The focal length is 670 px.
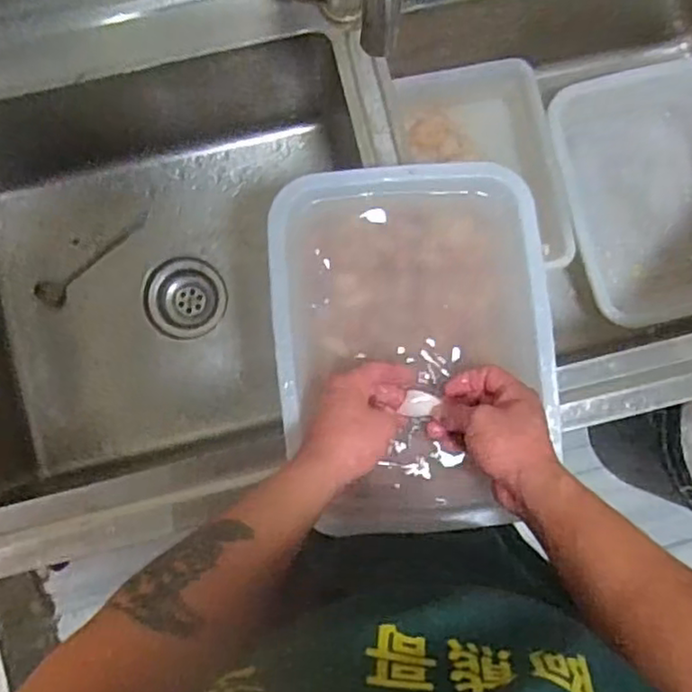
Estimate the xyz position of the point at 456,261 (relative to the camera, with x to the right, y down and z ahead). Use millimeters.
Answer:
(111, -85, 676)

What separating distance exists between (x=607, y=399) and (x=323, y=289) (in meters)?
0.319

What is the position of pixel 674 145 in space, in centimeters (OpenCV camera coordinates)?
(47.1, -28.7, 96.0)

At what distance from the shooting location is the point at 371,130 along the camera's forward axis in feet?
2.299

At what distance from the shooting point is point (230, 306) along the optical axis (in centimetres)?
94.6

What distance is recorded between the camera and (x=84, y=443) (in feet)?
3.005

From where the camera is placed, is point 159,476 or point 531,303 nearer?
point 531,303

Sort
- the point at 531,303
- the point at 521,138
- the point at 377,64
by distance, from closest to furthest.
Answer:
the point at 531,303, the point at 377,64, the point at 521,138

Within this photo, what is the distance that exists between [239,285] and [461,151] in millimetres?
367

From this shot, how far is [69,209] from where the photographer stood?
92.6 cm

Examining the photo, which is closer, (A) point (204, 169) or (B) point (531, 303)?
(B) point (531, 303)

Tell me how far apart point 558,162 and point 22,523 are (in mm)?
761

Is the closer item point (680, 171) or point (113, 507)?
point (113, 507)

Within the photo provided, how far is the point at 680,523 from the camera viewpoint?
4.539 ft

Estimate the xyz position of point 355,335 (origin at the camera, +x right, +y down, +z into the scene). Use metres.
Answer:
(0.009, -0.010, 0.659)

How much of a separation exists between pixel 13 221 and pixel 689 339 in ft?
2.832

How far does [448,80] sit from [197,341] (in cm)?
50.2

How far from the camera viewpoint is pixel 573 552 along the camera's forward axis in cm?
46.4

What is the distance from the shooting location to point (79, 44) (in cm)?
78.0

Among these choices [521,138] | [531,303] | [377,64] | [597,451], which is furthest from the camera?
[597,451]

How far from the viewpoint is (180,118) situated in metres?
0.910

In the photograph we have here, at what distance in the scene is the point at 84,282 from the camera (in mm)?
941

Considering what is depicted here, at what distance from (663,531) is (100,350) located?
1177 mm
